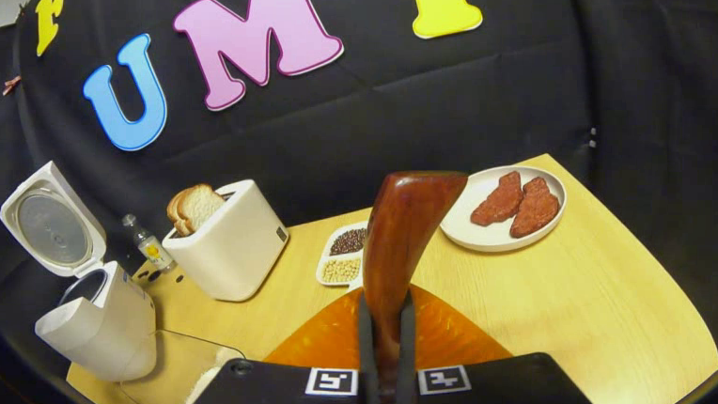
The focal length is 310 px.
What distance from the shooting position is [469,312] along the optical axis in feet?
0.995

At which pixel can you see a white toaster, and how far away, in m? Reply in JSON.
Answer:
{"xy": [233, 241], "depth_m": 0.470}

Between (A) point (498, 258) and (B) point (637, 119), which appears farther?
(B) point (637, 119)

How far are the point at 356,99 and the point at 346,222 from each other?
29.1 cm

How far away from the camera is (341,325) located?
112mm

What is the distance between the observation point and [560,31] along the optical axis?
47.7 cm

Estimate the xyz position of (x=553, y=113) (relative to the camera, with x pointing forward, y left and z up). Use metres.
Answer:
(0.592, -0.473, 0.228)

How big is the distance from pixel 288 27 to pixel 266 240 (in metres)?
0.488

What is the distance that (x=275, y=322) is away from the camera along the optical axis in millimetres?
410

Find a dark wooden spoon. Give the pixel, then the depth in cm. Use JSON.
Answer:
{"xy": [405, 232], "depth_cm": 9.9}

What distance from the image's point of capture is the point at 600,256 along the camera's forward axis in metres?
0.263

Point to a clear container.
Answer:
(179, 373)

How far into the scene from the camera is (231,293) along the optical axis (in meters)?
0.466

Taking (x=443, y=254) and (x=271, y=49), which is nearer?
(x=443, y=254)

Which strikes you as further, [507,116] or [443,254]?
[507,116]

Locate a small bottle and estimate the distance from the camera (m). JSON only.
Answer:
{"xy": [143, 241], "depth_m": 0.618}

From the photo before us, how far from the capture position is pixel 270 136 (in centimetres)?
65.4

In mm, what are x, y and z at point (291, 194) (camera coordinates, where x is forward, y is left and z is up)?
(733, 166, 16)

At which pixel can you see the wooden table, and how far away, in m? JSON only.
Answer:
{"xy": [588, 307], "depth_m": 0.224}

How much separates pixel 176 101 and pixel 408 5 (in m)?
0.604

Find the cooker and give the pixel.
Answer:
[100,321]

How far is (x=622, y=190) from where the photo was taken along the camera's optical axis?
57.1cm

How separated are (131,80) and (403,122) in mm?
739
